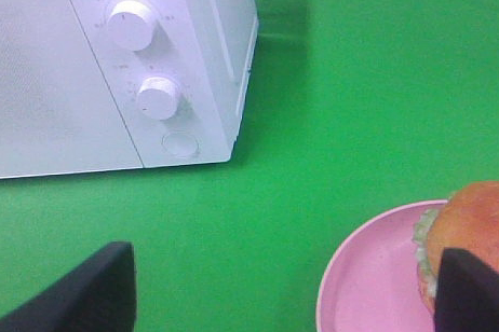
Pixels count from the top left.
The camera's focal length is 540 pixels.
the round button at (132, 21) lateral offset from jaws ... left by 5 inches
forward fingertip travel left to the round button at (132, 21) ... 13 inches
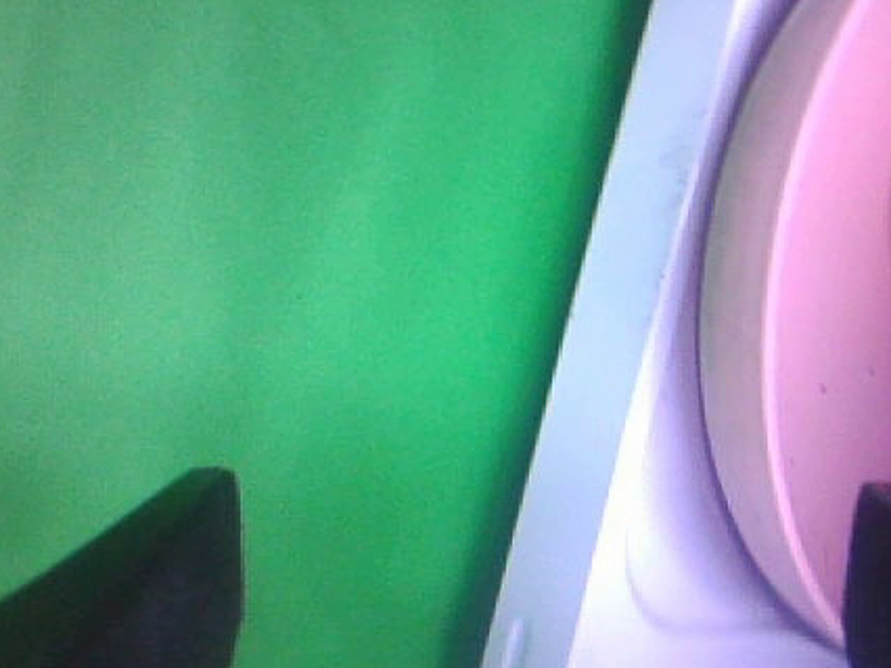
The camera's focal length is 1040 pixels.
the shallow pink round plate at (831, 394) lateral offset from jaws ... right by 3 inches
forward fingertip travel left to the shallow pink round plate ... 5 inches
